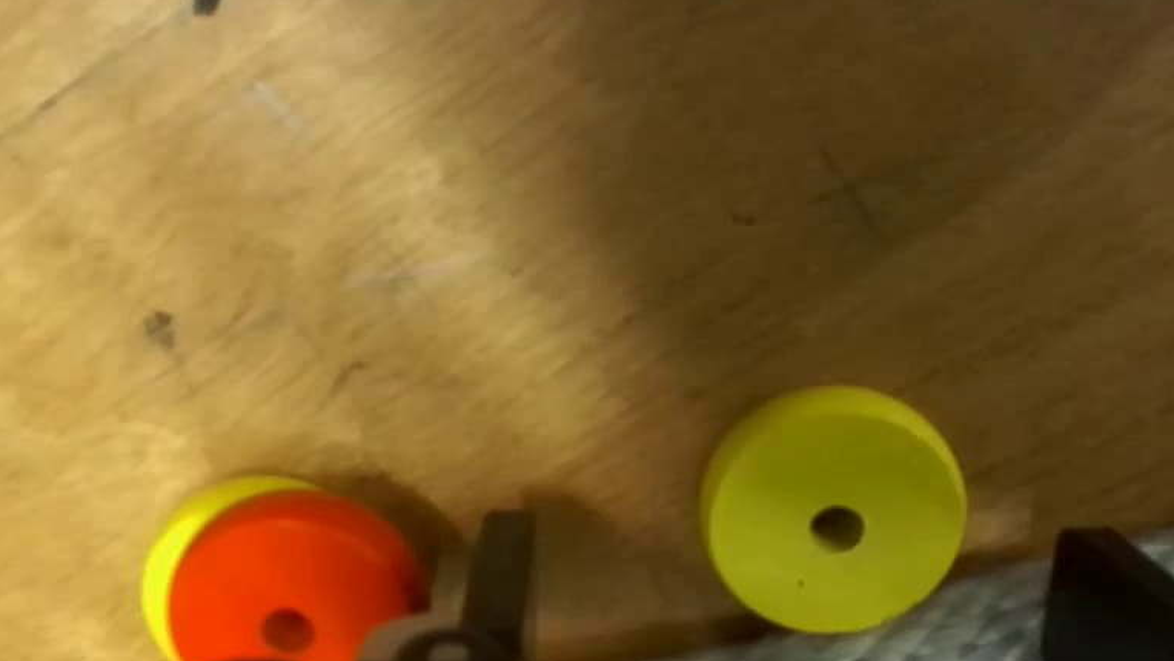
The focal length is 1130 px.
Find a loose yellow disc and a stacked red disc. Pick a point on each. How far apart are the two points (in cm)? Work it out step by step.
Loose yellow disc: pixel (816, 557), depth ≈ 16.1 cm
Stacked red disc: pixel (294, 595), depth ≈ 15.4 cm
Offset in the image plane ≈ 7.3 cm
Depth offset = 16.1 - 15.4 = 0.7 cm
Straight-line distance = sqrt(offset in the image plane^2 + depth offset^2) = sqrt(7.3^2 + 0.7^2) = 7.3 cm
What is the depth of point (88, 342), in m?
0.163
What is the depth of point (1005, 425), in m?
0.161
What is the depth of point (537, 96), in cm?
14.7
